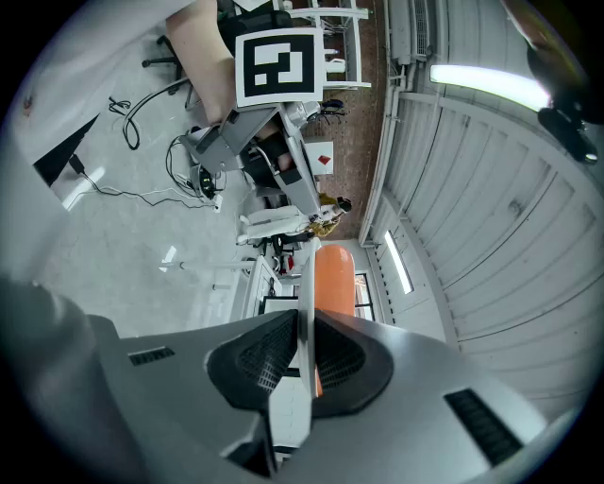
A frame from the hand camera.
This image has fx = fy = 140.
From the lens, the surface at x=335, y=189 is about 10 ft away.
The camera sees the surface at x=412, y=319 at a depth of 7 ft.
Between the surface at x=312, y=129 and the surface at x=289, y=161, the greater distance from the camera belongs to the surface at x=312, y=129.
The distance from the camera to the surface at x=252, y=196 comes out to 8 ft.
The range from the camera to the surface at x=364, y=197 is 10 ft.
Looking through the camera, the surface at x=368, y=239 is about 13 ft away.
